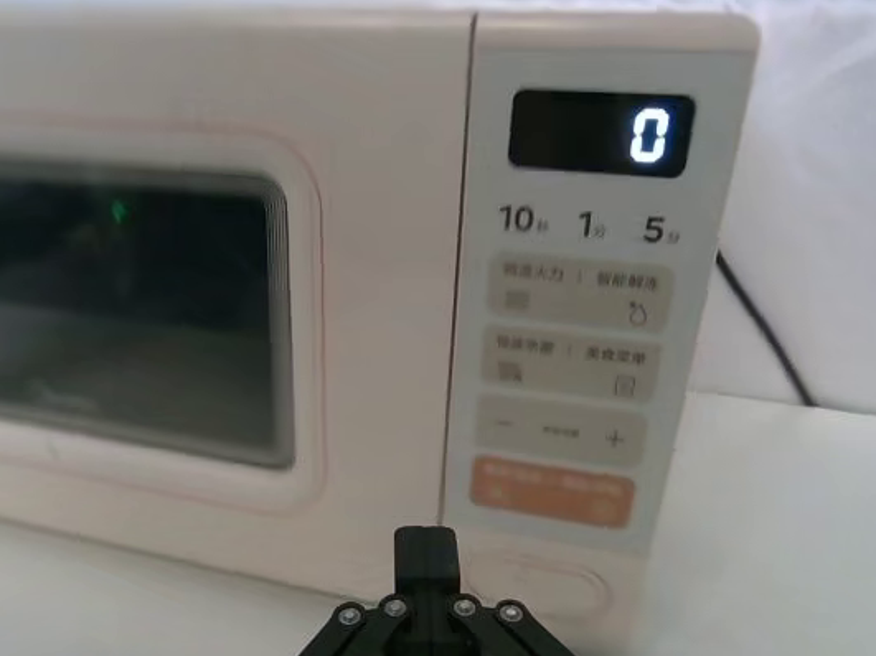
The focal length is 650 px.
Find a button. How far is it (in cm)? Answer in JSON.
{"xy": [541, 431], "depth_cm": 23.8}
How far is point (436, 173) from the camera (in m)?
0.216
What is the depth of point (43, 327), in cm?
29.5
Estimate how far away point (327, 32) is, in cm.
21.1
